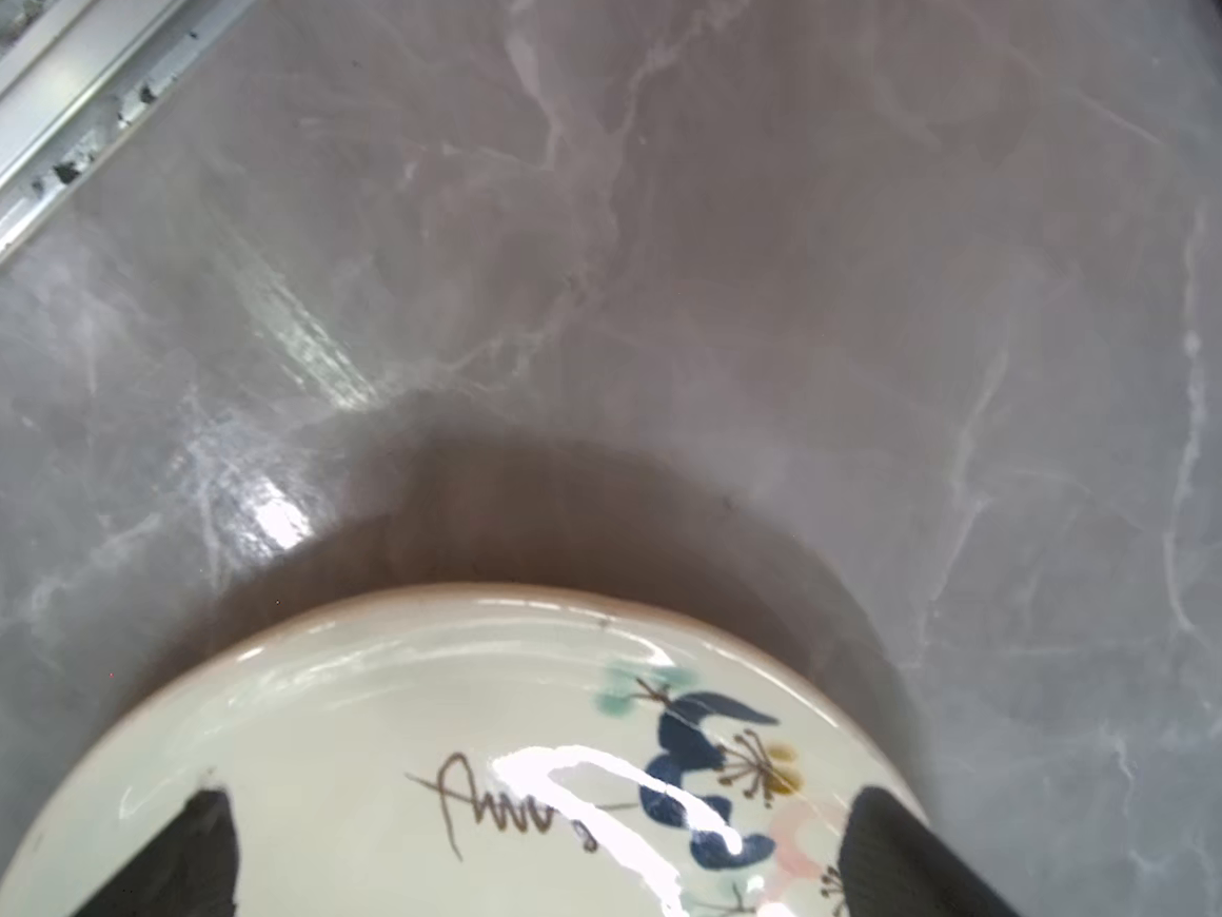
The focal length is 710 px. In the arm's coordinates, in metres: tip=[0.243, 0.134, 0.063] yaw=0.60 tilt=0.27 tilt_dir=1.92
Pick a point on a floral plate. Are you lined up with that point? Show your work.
Floral plate: at (539, 788)
Where the gripper would land: (535, 670)
Offset right in the image ≈ 0.001 m
Offset up in the image ≈ -0.027 m
Image right, in the arm's axes = (cos(yaw), sin(yaw)) = (cos(0.60), sin(0.60)) = (0.825, 0.565)
Image up, in the arm's axes = (-sin(yaw), cos(yaw)) = (-0.565, 0.825)
Move = offset right · image right + offset up · image up = 0.001 · (0.825, 0.565) + (-0.027) · (-0.565, 0.825) = (0.016, -0.022) m
Goal = tip + move = (0.243, 0.134) + (0.016, -0.022) = (0.259, 0.112) m
Length of the move = √(0.016² + (-0.022)²) = 0.027 m
Lined up (within 0.02 m)? 0.027 ≥ 0.02, so no
